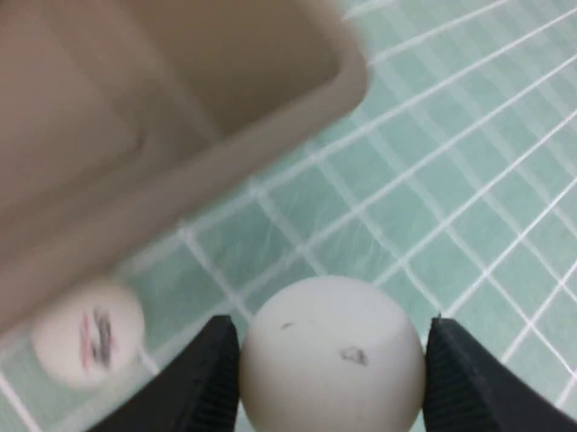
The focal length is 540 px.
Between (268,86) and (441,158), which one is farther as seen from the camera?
(441,158)

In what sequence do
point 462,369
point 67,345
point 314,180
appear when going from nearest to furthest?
point 462,369
point 67,345
point 314,180

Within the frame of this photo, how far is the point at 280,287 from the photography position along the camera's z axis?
0.866 feet

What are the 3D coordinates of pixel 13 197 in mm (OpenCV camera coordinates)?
(-115, -8, 235)

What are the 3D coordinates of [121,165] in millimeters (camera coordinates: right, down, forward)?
(-77, -23, 259)

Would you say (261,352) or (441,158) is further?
(441,158)

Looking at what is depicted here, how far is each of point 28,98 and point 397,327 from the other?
21.5 cm

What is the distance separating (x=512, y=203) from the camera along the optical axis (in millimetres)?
352

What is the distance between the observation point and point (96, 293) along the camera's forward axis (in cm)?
19.4

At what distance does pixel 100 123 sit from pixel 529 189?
274 mm

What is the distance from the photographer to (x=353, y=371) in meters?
0.101

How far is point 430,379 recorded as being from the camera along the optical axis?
0.109m

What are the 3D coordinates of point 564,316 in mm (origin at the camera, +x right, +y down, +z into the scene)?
(170, 62, 325)

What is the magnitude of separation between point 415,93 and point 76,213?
228mm

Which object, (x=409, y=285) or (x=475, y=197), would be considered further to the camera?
(x=475, y=197)

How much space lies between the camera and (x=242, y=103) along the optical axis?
11.53 inches

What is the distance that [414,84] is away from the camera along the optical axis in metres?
0.364

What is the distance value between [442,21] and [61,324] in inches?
13.44

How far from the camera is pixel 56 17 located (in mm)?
278

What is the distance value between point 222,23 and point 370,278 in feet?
0.500

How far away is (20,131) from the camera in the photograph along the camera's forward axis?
248mm

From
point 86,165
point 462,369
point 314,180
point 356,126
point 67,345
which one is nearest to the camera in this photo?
point 462,369

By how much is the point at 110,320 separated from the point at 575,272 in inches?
11.50
